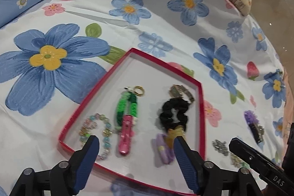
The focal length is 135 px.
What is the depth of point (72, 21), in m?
0.307
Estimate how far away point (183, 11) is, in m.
0.390
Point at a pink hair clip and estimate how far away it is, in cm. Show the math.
Position in the image: (125, 136)
Edge pixels: (121, 155), (130, 115)
Apparent size = √((130 − 121)² + (155 − 115)²) = 41 px
Physical size ≈ 6.0 cm
Depth = focal length × physical size ÷ apparent size = 135 × 6.0 ÷ 41 = 19.8 cm
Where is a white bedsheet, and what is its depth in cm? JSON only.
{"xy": [142, 17], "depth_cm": 39.3}
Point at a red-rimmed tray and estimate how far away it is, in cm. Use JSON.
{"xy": [201, 112], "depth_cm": 27.3}
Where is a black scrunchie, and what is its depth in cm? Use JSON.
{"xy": [173, 114], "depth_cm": 24.3}
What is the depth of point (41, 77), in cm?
19.6
